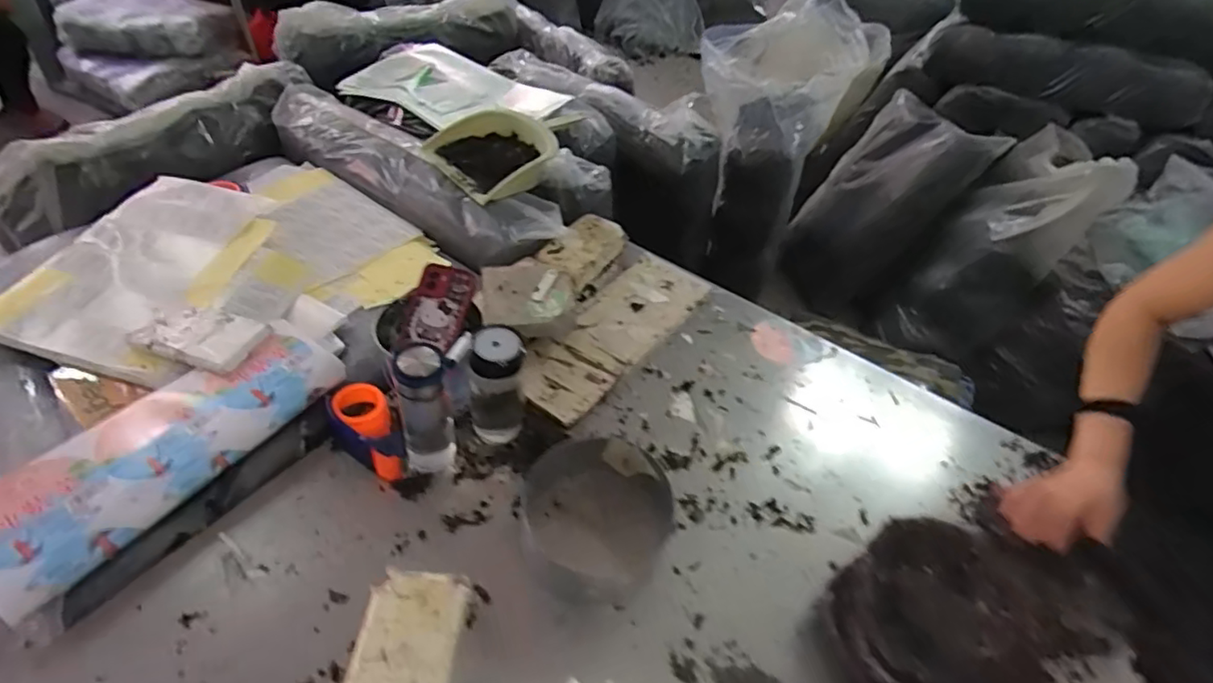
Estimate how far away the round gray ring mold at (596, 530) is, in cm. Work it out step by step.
Endpoints: (596, 436), (596, 603)
Real size ≈ 21.2 cm
Apparent size = 603 - 436 = 167 px
Focal length ≈ 600 px
Distance from the camera = focal length * real size / apparent size = 600 * 21.2 / 167 = 76.2 cm
